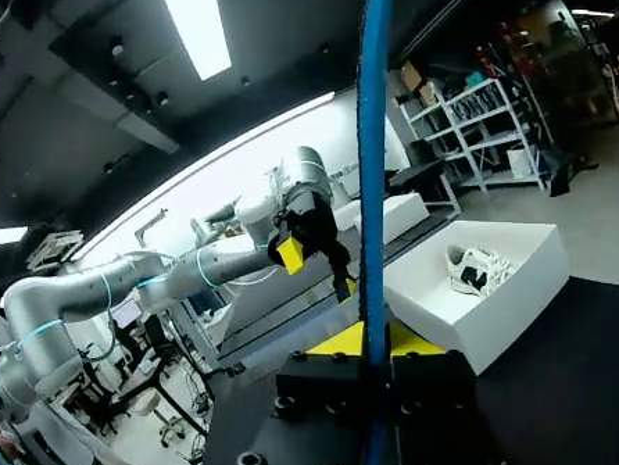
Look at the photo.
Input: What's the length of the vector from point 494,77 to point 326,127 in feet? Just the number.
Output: 9.6
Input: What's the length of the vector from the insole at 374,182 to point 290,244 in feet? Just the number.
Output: 0.9
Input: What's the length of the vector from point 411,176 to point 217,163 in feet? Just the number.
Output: 10.2
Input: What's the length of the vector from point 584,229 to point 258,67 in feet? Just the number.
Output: 15.6
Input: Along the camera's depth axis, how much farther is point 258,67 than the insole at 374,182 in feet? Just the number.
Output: 13.2
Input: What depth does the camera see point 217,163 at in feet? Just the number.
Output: 15.2
